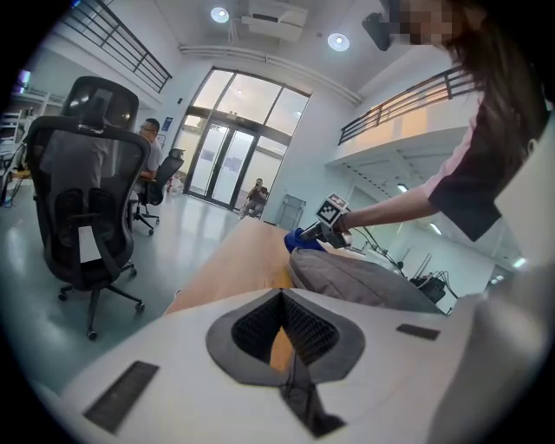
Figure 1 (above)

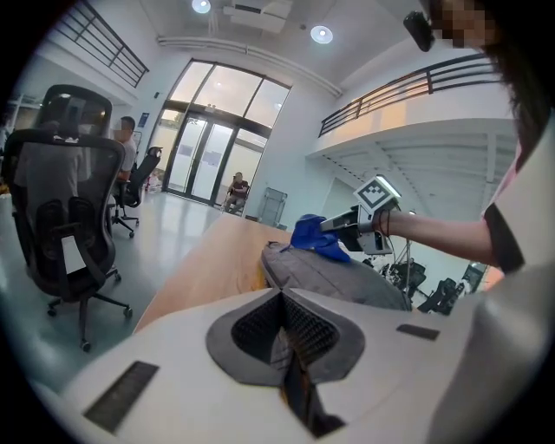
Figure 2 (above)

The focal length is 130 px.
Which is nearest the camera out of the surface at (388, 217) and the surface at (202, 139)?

the surface at (388, 217)

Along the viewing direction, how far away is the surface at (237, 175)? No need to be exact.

about 3.3 meters

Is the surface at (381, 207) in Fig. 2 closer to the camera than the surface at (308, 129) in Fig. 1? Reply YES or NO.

YES

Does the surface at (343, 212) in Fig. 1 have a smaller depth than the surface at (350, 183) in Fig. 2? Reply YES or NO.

YES

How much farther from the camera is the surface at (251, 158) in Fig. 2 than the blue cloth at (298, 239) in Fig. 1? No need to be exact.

3.1 meters

